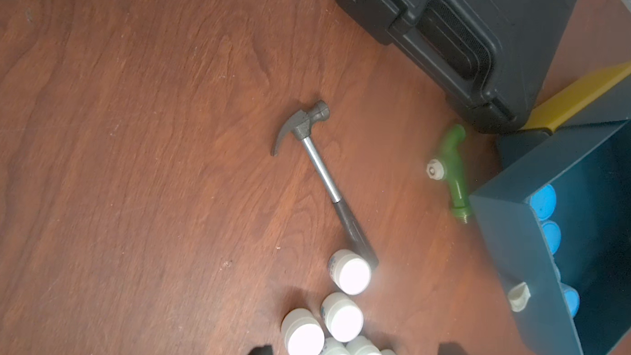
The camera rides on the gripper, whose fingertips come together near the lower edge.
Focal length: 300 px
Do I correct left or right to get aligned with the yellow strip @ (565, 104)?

Right

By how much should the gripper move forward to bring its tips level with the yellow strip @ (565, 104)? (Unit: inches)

11.4in

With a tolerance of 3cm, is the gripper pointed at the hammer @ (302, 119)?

No

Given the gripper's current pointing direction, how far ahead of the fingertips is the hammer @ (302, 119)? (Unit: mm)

211mm

